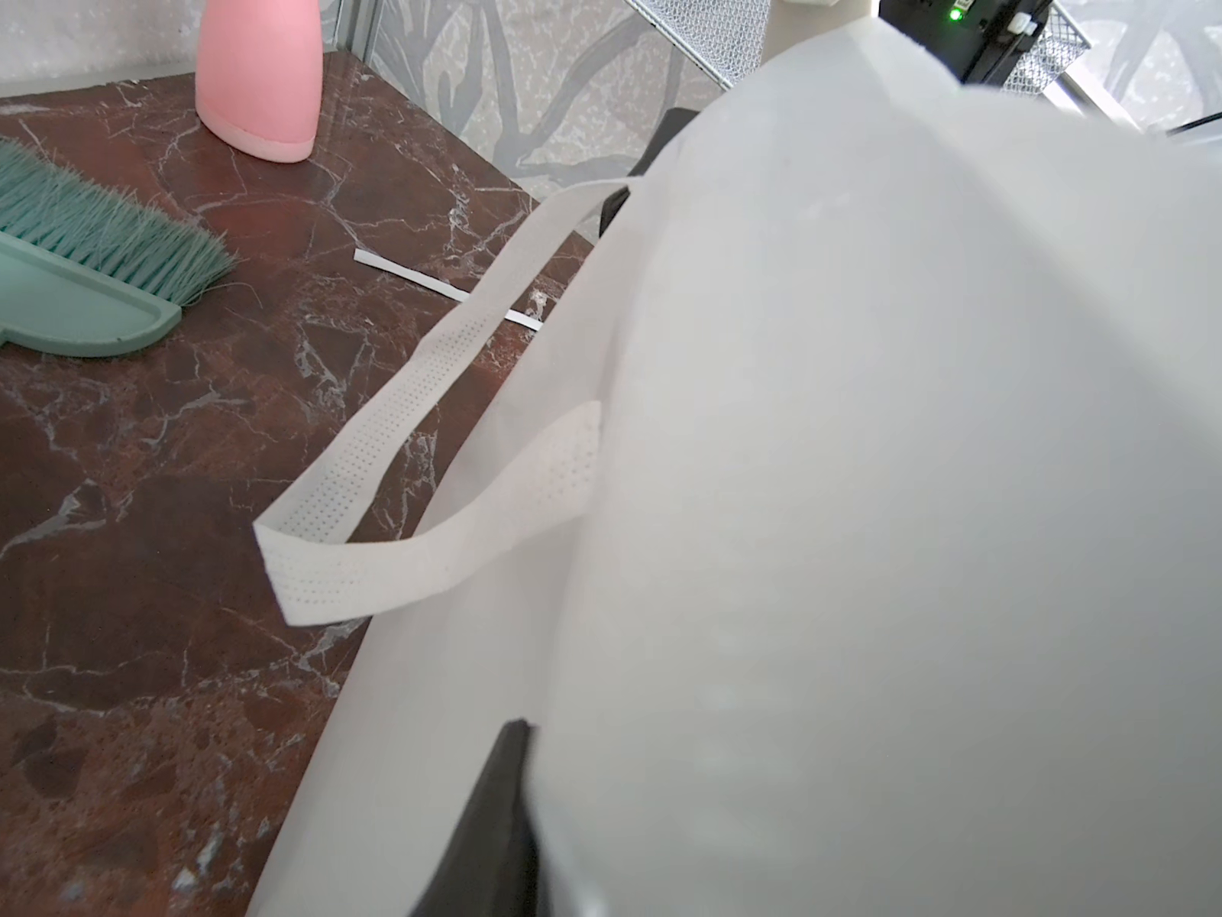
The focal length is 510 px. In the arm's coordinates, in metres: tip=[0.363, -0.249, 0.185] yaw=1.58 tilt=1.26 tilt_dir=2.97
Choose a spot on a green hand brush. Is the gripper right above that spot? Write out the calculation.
Green hand brush: at (34, 259)
Going straight down, the gripper lands at: (367, 864)
Gap right in the picture ~ -0.231 m
Gap up in the picture ~ 0.223 m
Picture right, in the arm's axes = (cos(yaw), sin(yaw)) = (cos(1.58), sin(1.58)) = (-0.009, 1.000)
Picture up, in the arm's axes = (-sin(yaw), cos(yaw)) = (-1.000, -0.009)
Move = gap right * picture right + gap up * picture up = -0.231 * (-0.009, 1.000) + 0.223 * (-1.000, -0.009) = (-0.221, -0.233) m
New position = tip + move = (0.363, -0.249) + (-0.221, -0.233) = (0.142, -0.482) m
Length of the move = sqrt((-0.221)**2 + (-0.233)**2) = 0.321 m
Lined up (within 0.02 m)? 0.321 >= 0.02, so no
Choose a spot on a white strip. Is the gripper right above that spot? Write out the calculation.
White strip: at (366, 256)
Going straight down, the gripper lands at: (367, 864)
Gap right in the picture ~ -0.097 m
Gap up in the picture ~ 0.362 m
Picture right, in the arm's axes = (cos(yaw), sin(yaw)) = (cos(1.58), sin(1.58)) = (-0.009, 1.000)
Picture up, in the arm's axes = (-sin(yaw), cos(yaw)) = (-1.000, -0.009)
Move = gap right * picture right + gap up * picture up = -0.097 * (-0.009, 1.000) + 0.362 * (-1.000, -0.009) = (-0.361, -0.100) m
New position = tip + move = (0.363, -0.249) + (-0.361, -0.100) = (0.002, -0.349) m
Length of the move = sqrt((-0.361)**2 + (-0.100)**2) = 0.375 m
Lined up (within 0.02 m)? 0.375 >= 0.02, so no
